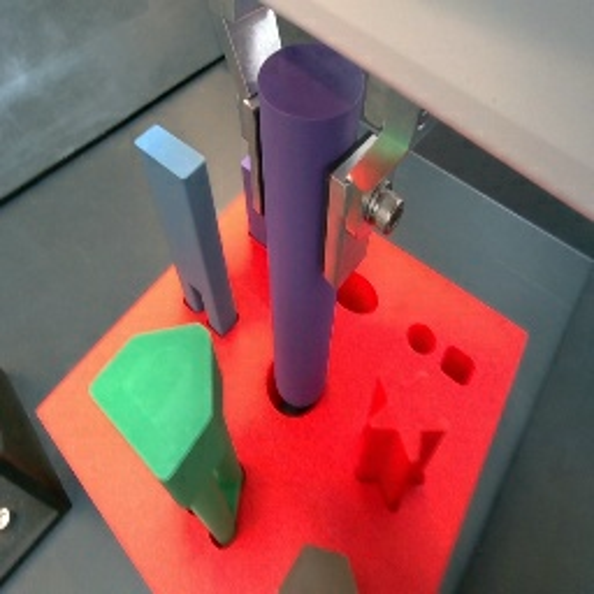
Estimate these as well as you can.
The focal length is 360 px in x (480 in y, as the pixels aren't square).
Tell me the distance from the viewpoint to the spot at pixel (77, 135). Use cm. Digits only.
43.2
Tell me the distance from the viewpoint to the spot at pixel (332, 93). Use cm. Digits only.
11.5
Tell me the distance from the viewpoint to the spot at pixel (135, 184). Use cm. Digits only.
40.4
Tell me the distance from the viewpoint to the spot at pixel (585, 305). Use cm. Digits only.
29.8
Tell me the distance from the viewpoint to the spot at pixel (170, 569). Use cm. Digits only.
18.3
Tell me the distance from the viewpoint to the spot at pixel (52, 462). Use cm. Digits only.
26.1
